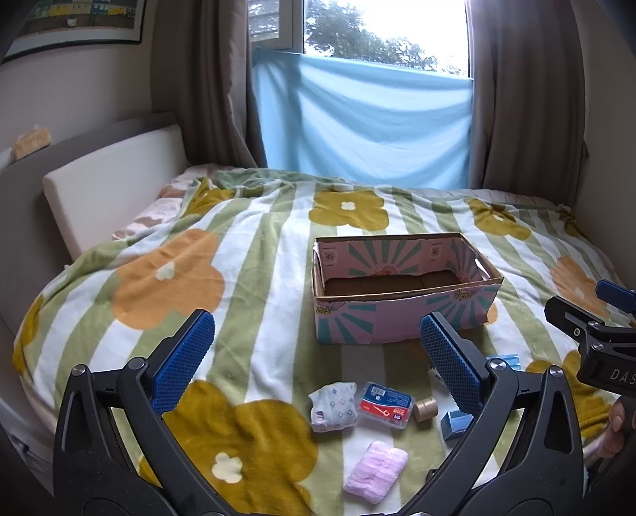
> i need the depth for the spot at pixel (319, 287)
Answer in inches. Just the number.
14.2
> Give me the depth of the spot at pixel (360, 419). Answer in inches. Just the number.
10.5
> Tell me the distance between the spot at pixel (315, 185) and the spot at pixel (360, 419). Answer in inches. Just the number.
30.3
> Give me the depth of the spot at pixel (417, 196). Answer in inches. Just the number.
32.5
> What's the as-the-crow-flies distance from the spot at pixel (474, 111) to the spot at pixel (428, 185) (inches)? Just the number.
18.4
